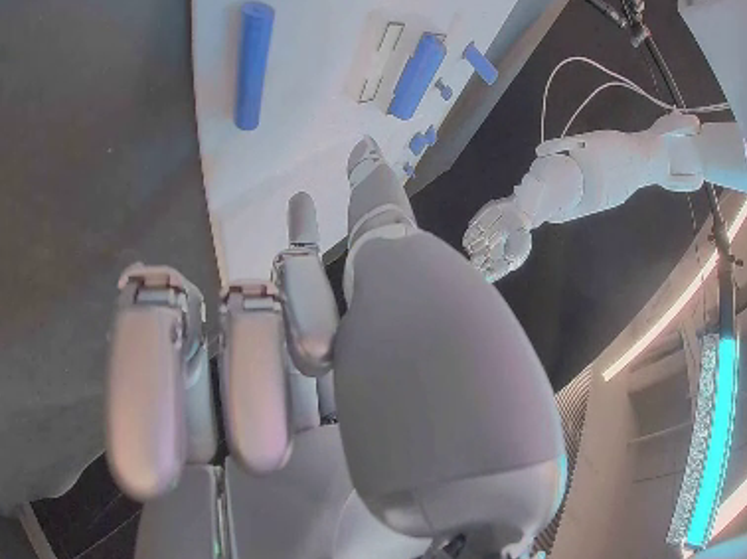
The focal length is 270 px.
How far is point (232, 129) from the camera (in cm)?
13.2
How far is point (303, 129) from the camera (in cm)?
18.0
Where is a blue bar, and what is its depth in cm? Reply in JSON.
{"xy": [257, 18], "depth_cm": 8.4}
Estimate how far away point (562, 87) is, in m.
0.55
